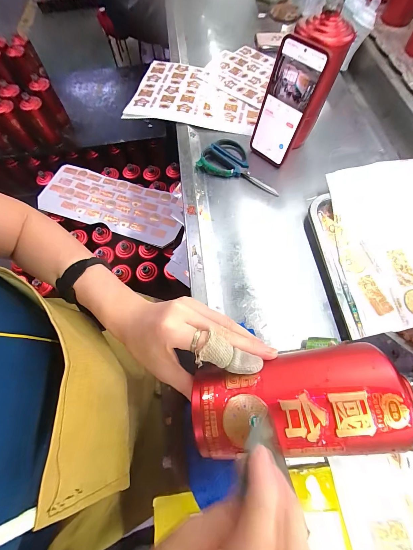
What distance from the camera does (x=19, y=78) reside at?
1.13 metres

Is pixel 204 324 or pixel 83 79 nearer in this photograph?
pixel 204 324

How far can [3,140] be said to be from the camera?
1.05 m

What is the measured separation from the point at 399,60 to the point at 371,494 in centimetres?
87.7

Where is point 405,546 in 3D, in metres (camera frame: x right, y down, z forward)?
(0.202, 0.276, 0.239)

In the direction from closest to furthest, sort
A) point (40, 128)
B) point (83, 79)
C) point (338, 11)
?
point (338, 11) < point (40, 128) < point (83, 79)

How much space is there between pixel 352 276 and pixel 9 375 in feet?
1.38

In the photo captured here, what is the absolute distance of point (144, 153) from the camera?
110.7cm

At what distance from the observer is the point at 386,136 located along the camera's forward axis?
1.638 feet

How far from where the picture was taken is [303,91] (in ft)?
1.20

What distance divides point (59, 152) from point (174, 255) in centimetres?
87.0

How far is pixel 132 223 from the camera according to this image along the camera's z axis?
0.90m

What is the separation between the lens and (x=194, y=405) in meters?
0.22

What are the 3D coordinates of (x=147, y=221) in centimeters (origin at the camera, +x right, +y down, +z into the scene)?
(-22.0, -20.3, 90.1)

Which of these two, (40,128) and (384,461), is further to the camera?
(40,128)

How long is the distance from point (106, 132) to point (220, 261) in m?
1.10

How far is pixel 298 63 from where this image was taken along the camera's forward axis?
0.36 metres

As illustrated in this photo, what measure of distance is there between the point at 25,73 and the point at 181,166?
4.204ft

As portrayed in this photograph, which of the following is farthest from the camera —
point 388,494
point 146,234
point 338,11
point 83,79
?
point 83,79

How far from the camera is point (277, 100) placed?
0.40 metres

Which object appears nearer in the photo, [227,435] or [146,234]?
[227,435]

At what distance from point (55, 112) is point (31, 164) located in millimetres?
263

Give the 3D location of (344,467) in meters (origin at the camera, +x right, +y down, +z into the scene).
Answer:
(0.157, 0.220, 0.269)
